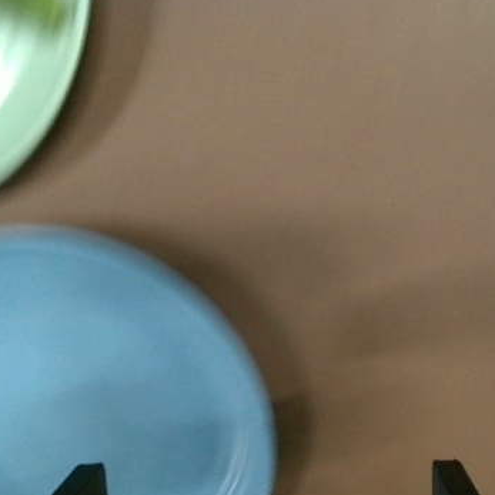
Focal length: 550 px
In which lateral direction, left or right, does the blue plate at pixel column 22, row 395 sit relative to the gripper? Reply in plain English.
The blue plate at pixel column 22, row 395 is positioned to the gripper's left.
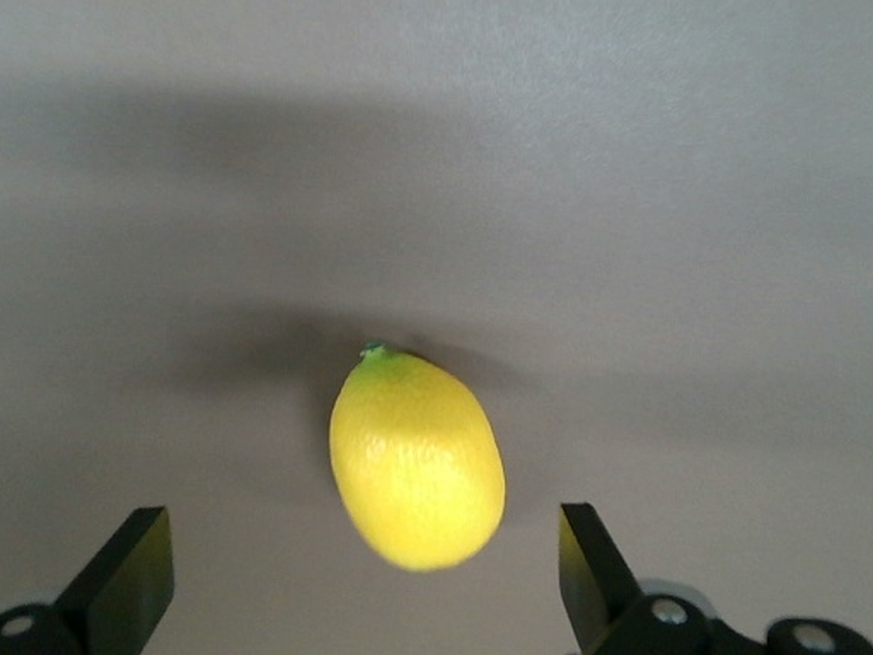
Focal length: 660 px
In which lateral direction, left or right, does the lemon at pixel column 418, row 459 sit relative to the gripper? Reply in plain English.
The lemon at pixel column 418, row 459 is positioned to the gripper's right.
